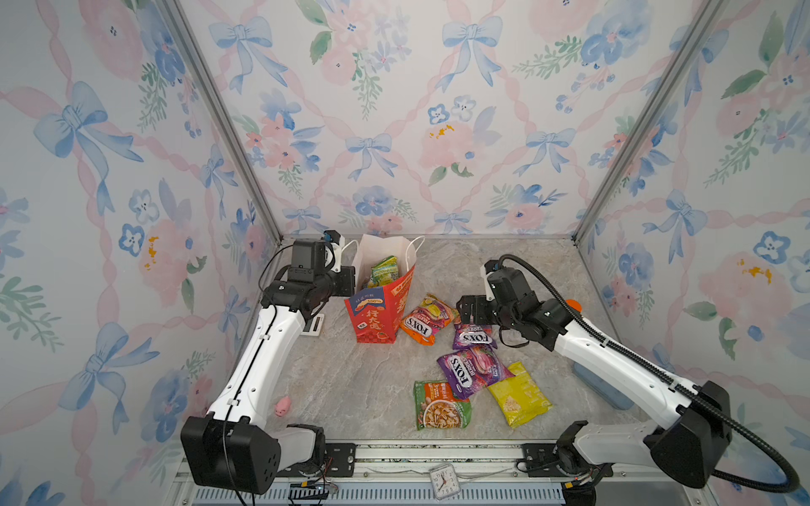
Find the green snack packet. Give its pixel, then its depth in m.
(385, 272), 0.916 m
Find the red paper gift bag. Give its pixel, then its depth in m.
(384, 264), 0.909 m
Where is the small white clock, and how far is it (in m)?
(446, 482), 0.711 m
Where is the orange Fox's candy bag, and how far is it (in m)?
(422, 323), 0.949 m
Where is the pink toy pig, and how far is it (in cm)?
(282, 407), 81.1 cm
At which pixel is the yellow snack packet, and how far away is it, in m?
(521, 401), 0.822 m
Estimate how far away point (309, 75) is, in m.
0.834
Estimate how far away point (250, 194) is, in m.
1.066
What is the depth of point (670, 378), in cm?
43.9
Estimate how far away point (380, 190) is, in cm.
111.0
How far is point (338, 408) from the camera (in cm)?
83.3
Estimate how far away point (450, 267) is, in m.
1.153
